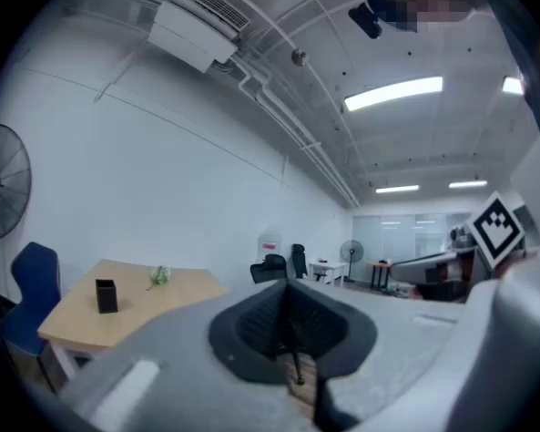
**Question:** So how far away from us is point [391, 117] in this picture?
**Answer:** Around 179.7 centimeters.

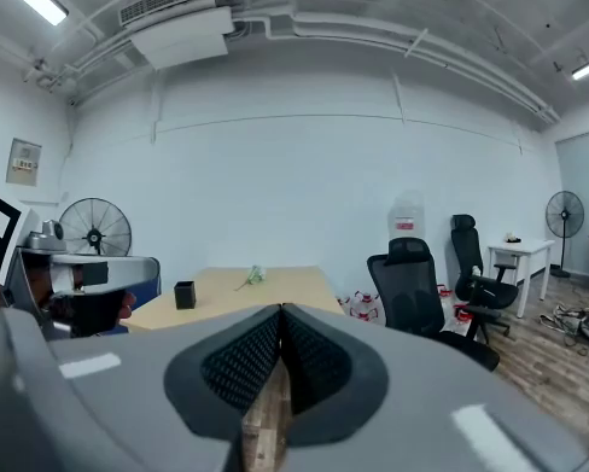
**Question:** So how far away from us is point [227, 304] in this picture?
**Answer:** Around 96.2 centimeters.

